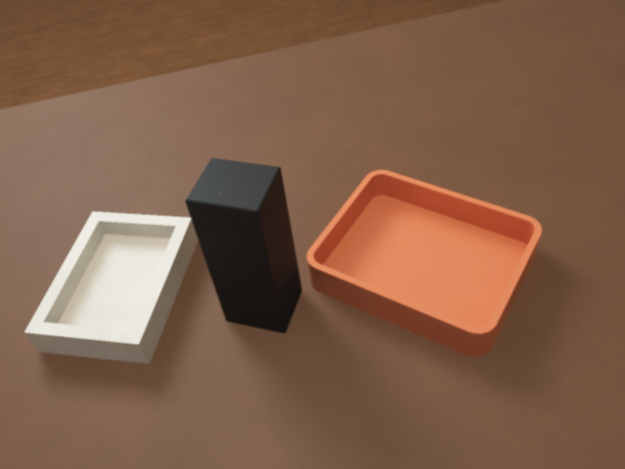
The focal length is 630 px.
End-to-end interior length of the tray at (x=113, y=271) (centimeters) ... 9
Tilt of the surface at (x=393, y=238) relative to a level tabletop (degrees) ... 0
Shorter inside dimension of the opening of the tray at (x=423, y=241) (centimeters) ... 9
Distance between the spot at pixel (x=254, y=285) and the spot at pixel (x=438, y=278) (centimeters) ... 12
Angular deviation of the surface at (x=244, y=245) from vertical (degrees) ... 0
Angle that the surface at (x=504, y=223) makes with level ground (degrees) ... 90
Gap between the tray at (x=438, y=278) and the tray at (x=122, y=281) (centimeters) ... 9
